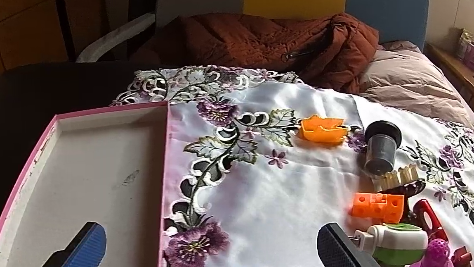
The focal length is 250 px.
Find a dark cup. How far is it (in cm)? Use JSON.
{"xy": [380, 152], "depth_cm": 26.4}
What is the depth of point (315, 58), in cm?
59.8
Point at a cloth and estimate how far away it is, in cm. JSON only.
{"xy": [267, 232], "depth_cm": 23.1}
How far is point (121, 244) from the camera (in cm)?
21.9
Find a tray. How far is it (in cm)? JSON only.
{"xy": [89, 212], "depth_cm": 24.5}
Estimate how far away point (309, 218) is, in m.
0.24
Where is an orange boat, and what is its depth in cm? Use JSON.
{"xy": [322, 129], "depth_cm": 31.1}
